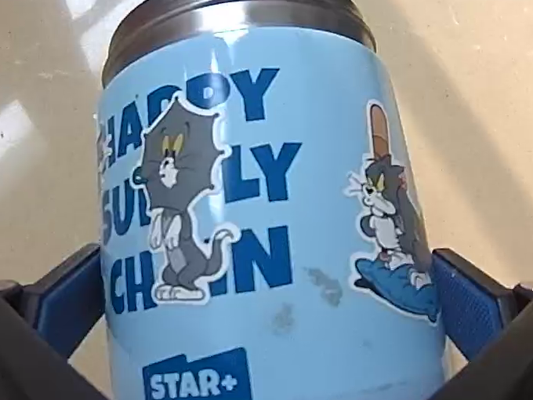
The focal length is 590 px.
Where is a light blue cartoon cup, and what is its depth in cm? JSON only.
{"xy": [267, 255], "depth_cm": 10.3}
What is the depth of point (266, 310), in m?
0.100
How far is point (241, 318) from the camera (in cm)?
9.9
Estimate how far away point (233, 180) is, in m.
0.108
